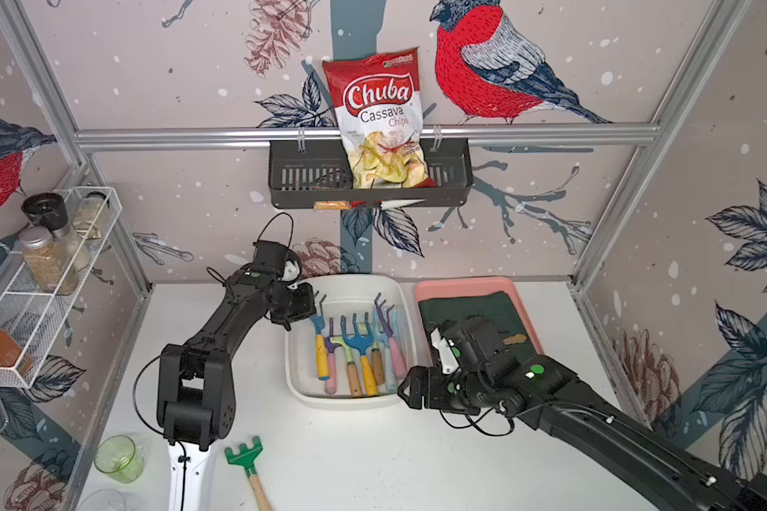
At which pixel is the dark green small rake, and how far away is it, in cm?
(246, 456), 92.1 cm
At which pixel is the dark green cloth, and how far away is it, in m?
(478, 314), 1.150 m
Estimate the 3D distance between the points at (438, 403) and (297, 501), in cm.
35.2
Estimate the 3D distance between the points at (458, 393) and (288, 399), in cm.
39.5
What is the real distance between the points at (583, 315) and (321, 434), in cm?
75.3
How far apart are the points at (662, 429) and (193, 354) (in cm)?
96.9
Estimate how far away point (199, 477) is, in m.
0.632
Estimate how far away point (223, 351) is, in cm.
63.3
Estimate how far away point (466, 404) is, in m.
0.671
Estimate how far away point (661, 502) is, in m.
0.457
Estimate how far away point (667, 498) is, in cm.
44.9
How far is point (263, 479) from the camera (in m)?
0.892
